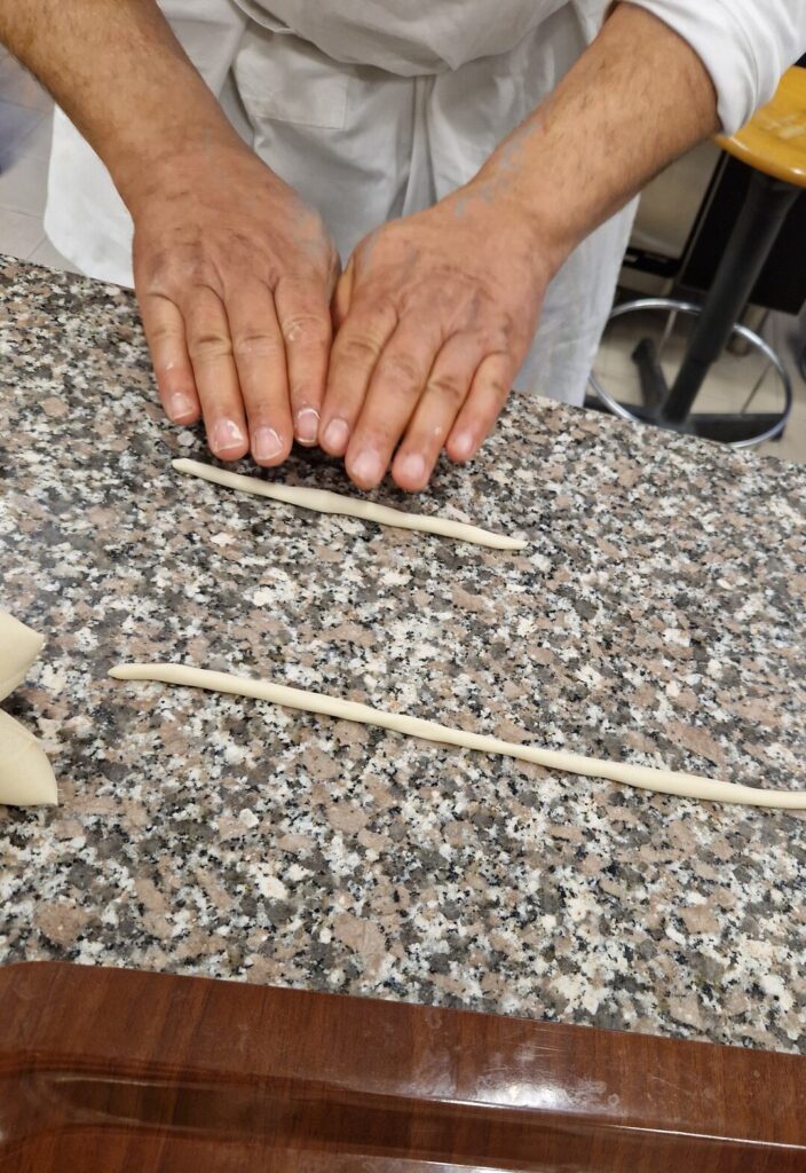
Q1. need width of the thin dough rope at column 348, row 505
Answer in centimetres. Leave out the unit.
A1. 1.1

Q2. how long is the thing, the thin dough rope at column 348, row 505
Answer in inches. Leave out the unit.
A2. 8.4

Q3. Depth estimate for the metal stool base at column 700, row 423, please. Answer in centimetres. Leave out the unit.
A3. 191.7

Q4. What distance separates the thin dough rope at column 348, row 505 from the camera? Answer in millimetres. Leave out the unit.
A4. 730

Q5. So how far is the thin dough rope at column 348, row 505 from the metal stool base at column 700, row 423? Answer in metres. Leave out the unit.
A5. 1.301

